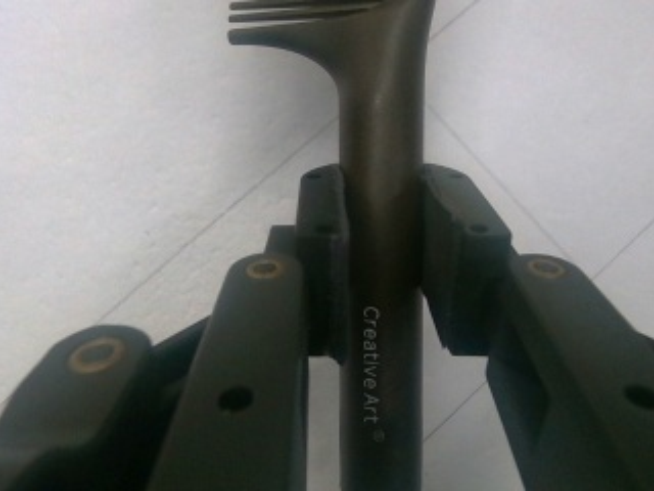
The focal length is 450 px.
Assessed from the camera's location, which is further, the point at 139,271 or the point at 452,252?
the point at 139,271

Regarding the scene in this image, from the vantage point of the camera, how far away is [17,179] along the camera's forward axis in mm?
147

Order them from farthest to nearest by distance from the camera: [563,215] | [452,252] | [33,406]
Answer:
[563,215] → [452,252] → [33,406]

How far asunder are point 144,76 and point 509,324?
13.6 cm

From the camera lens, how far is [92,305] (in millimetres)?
142

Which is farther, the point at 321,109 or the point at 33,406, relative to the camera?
the point at 321,109

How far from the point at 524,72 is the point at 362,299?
3.95 inches

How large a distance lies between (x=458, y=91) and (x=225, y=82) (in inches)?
3.00

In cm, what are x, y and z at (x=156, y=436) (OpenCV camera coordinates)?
(-2.4, 2.7, 6.4)

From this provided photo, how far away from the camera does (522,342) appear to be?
7.0cm

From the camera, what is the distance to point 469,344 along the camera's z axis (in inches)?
3.37

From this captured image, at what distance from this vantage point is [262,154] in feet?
0.472

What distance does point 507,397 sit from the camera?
7.6 cm

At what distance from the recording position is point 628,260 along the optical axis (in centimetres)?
13.5

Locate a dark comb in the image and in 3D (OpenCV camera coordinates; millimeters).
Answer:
(381, 154), at (12, -20, 96)

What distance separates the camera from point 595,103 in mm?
140

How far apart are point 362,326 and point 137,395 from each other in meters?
0.050

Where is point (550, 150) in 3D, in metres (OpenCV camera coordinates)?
(0.073, -0.031, 0.140)
